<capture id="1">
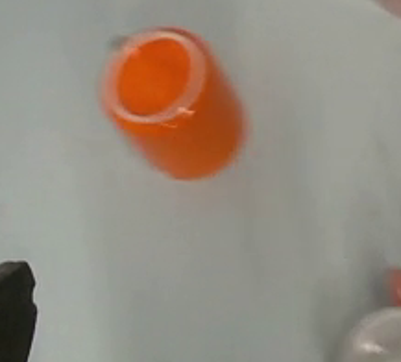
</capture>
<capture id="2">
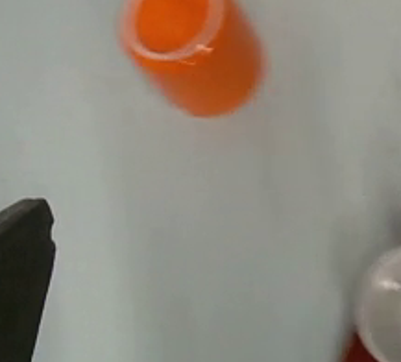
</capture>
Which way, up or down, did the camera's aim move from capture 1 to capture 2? down
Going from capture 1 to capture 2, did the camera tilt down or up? down
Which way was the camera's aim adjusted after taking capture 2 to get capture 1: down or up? up
